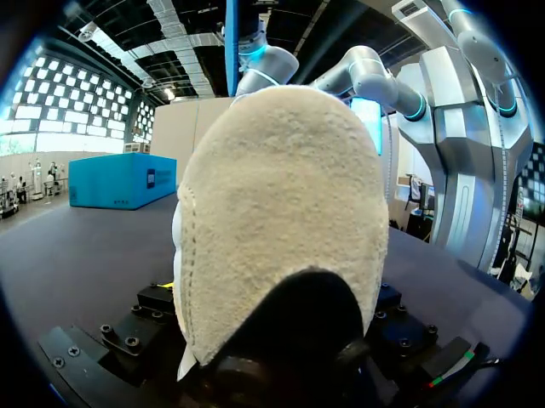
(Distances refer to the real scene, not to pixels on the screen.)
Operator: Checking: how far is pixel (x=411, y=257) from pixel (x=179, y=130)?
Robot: approximately 2.74 m
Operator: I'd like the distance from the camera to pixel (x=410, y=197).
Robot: approximately 2.21 m
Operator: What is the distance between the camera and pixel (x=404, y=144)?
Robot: approximately 2.37 m
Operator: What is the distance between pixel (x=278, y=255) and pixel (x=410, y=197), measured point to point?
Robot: approximately 3.09 m
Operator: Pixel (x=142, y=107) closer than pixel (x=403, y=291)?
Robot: no
